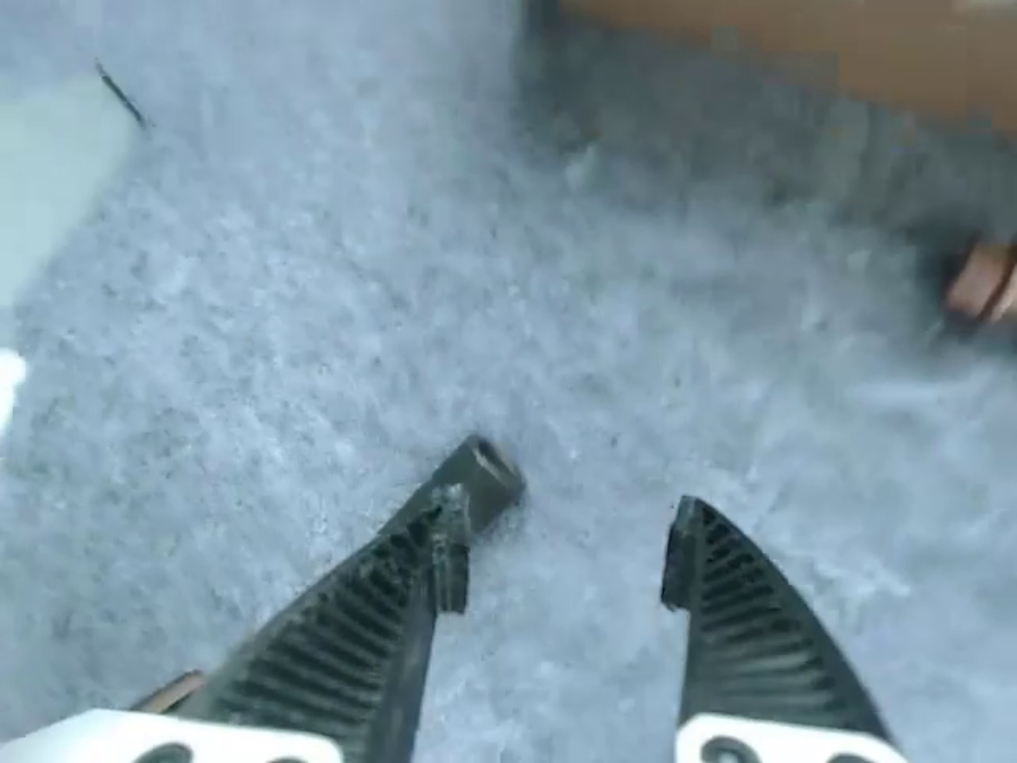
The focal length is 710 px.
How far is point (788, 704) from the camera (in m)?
0.080
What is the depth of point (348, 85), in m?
0.196
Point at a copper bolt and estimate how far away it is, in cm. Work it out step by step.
Pixel: (982, 290)
Edge pixels: (981, 244), (981, 320)
Size in the image = 320 - 244 = 76 px
Physical size ≈ 1.4 cm
Depth = focal length * physical size / size in the image = 710 * 1.4 / 76 = 13.1 cm
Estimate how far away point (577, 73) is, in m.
0.175
